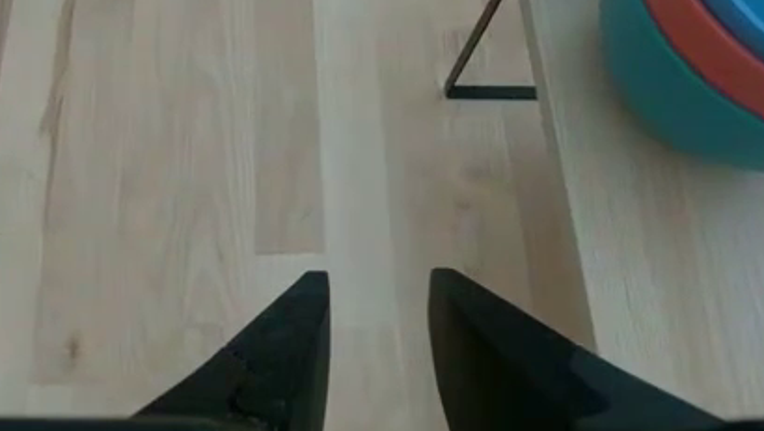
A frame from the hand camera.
Input: In the wrist image, what vertical offset does the teal bowl at (684, 112) have from the end effector's pointing axis (inches)?
Output: Up: 0.1 in.
Input: Which way to the teal bowl at (684, 112) from the tool tip, left or right?
Output: Right.
Input: Still short of the teal bowl at (684, 112) after the jaws advance 3.2 in straight ahead? Write 1 for yes and 0 for no.
Output: 1
